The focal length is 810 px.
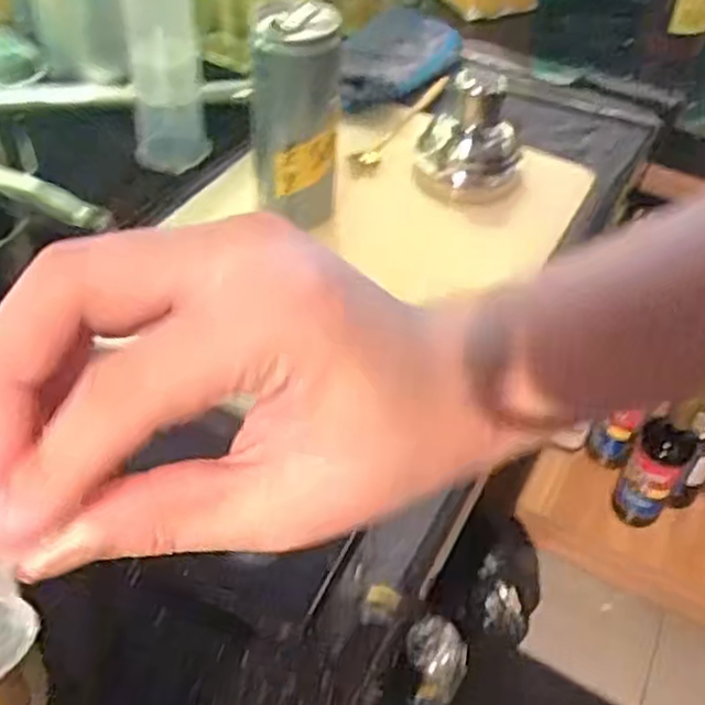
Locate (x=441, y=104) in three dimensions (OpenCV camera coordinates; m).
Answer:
(0.084, -0.234, 0.748)

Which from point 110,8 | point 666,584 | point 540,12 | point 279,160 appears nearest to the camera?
point 279,160

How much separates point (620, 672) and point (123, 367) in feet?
4.274

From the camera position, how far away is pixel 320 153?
0.524 meters

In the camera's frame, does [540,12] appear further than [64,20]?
Yes

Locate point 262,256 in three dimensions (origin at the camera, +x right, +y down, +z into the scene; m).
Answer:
(-0.021, -0.022, 0.188)

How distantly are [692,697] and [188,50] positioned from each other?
3.911ft

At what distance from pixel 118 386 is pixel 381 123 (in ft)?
1.801

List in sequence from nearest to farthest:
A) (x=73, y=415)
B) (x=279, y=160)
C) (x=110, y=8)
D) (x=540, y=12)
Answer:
(x=73, y=415) < (x=279, y=160) < (x=110, y=8) < (x=540, y=12)

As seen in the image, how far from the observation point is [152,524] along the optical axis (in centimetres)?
19.2

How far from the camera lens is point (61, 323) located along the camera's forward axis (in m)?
0.182

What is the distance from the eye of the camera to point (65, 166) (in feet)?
2.057

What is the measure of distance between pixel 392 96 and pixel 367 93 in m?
0.028

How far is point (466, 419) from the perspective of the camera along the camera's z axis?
0.219 meters

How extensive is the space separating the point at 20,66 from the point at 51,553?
0.630 m

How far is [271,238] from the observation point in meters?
0.194

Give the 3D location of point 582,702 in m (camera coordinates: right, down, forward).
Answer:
(0.323, 0.490, 1.142)

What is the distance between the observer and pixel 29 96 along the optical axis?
0.641 metres

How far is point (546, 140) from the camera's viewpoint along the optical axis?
2.238 feet

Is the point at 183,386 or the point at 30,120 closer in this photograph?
the point at 183,386

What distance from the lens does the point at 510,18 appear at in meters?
0.866

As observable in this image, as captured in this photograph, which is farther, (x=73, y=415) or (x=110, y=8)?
(x=110, y=8)

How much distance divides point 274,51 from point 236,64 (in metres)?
0.291
